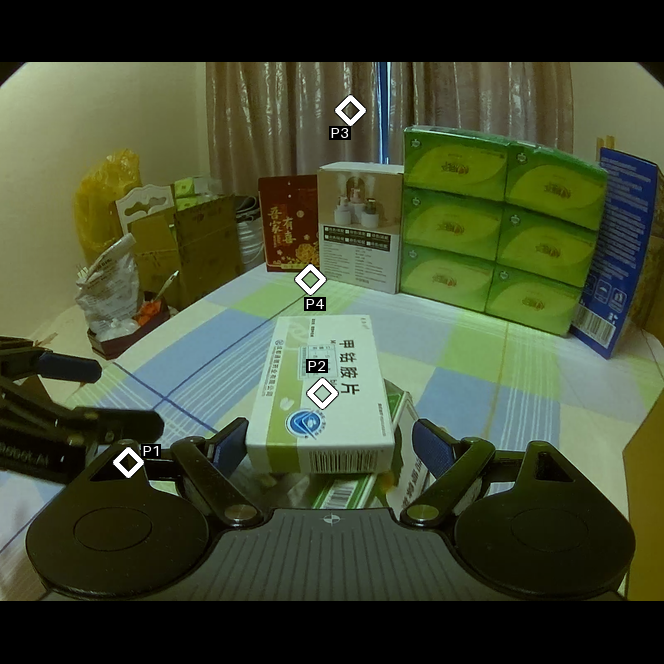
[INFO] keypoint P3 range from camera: 103.8 cm.
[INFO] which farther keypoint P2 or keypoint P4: Keypoint P4.
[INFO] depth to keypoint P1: 6.7 cm.
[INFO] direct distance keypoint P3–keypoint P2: 136.3 cm.
